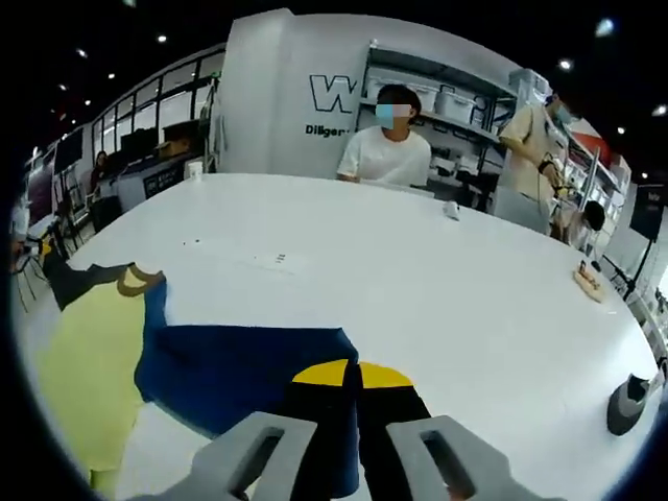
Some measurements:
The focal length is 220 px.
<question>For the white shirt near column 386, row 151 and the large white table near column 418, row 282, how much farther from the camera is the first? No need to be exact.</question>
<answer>639 millimeters</answer>
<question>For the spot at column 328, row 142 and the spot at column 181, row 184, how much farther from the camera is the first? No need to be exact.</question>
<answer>1506 millimeters</answer>
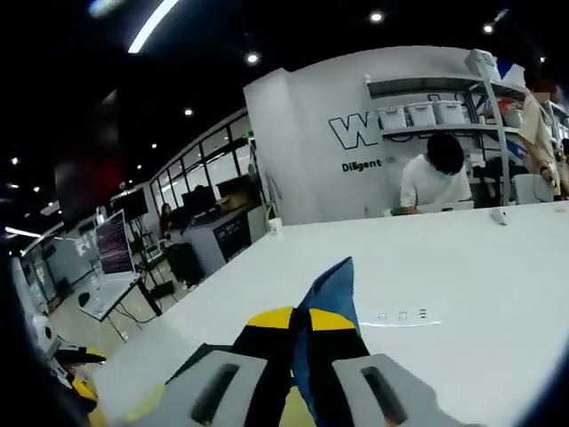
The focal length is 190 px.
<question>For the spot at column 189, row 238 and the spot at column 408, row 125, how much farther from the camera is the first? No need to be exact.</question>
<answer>706 millimeters</answer>
